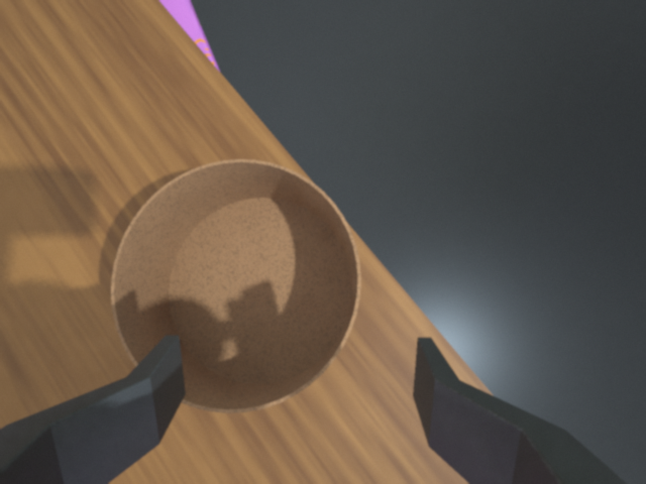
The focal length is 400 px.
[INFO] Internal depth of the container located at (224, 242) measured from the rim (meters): 0.050
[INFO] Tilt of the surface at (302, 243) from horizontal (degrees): 0
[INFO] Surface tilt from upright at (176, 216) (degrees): 2
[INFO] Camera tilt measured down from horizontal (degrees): 79
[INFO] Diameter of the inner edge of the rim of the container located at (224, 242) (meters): 0.106
